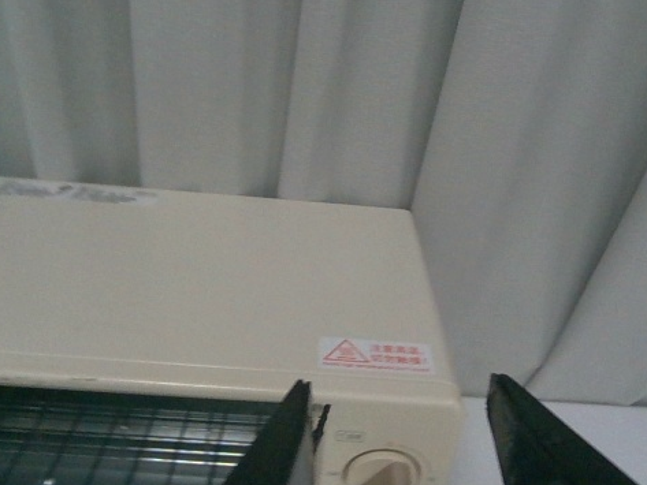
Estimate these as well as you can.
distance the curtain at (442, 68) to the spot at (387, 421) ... 24 cm
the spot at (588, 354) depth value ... 46 cm
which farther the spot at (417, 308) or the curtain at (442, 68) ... the curtain at (442, 68)
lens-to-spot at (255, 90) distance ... 37 cm
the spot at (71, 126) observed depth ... 38 cm
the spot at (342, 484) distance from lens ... 26 cm
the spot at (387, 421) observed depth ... 24 cm
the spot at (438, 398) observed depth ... 24 cm
